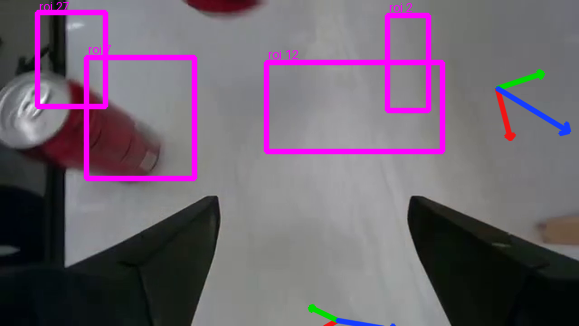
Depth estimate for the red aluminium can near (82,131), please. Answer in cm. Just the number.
20.5
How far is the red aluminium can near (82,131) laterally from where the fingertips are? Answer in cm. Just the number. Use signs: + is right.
-15.7
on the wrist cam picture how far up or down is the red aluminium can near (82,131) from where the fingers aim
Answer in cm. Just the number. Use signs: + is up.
0.4
